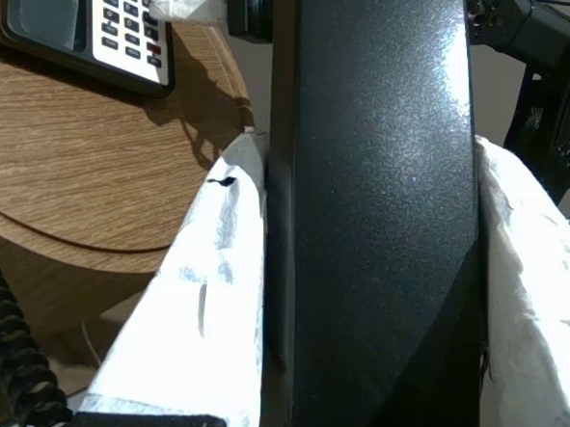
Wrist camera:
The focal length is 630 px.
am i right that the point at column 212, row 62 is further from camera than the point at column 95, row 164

yes

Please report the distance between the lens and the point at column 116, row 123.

51.1 centimeters

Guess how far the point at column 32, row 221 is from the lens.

41.7 centimeters

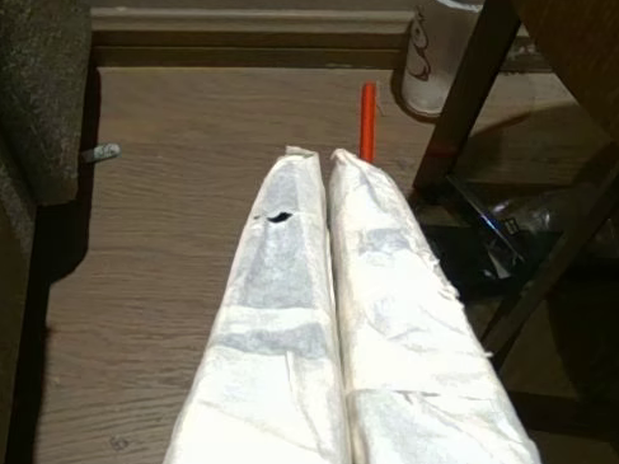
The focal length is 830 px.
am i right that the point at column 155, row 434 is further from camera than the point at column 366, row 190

yes

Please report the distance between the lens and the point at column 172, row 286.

82.2 centimeters

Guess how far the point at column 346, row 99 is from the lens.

95.0 centimeters

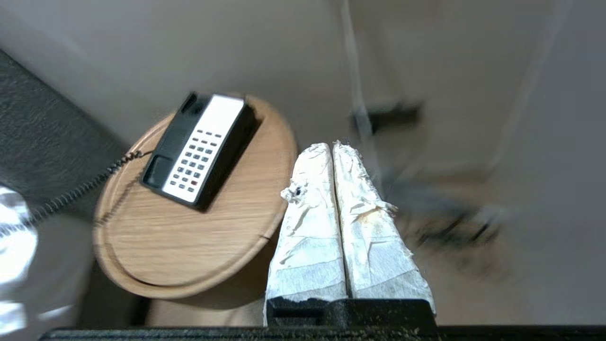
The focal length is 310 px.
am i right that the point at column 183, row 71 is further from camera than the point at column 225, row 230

yes

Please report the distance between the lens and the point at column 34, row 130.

73.2 centimeters

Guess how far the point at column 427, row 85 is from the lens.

66.5 centimeters

